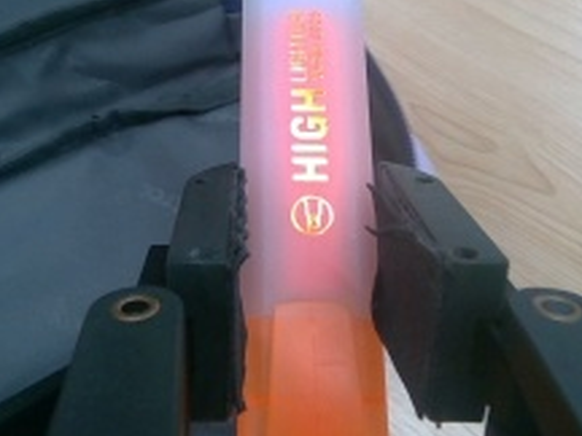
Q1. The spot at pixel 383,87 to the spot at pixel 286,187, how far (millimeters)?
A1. 98 mm or so.

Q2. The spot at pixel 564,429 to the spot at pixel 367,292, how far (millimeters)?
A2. 36 mm or so.

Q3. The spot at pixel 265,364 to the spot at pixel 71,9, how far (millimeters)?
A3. 165 mm or so.

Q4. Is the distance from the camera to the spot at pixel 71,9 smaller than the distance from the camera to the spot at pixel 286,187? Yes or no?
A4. no

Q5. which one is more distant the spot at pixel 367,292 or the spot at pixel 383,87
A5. Farther: the spot at pixel 383,87

